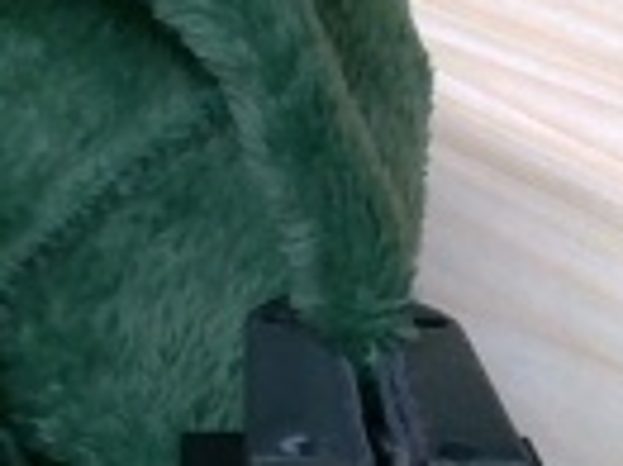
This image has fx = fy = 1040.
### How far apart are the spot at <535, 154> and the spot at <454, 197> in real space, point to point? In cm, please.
About 2.0 centimetres, straight-line.

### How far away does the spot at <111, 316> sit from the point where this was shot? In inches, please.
It's 4.7 inches away.

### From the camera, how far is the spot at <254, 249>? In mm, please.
Its depth is about 110 millimetres.

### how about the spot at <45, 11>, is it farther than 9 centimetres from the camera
yes

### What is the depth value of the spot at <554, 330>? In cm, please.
Its depth is about 18.2 centimetres.

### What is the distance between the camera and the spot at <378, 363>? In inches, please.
It's 3.7 inches away.

